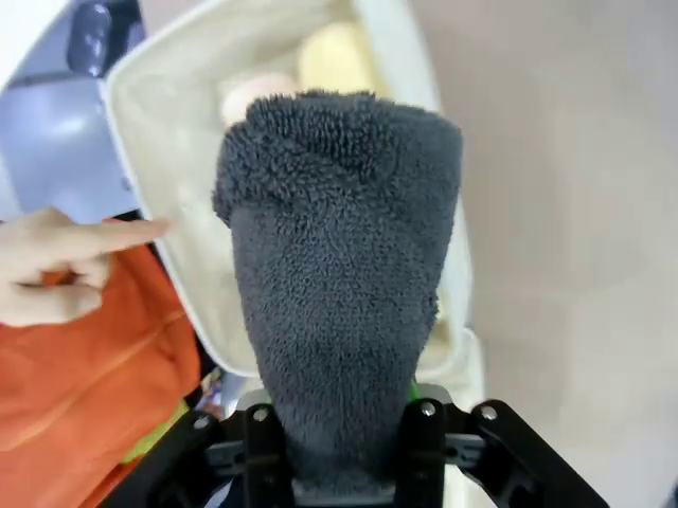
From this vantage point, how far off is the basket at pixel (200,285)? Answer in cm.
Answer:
Looks like 33.4 cm.
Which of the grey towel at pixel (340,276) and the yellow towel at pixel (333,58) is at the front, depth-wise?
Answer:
The grey towel, by the look of it.
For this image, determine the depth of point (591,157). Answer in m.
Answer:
0.261 m, roughly.
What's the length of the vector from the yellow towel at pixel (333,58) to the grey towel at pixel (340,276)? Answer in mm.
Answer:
206 mm
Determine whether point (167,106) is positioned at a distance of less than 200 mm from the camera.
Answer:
no
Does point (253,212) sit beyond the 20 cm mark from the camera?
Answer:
no
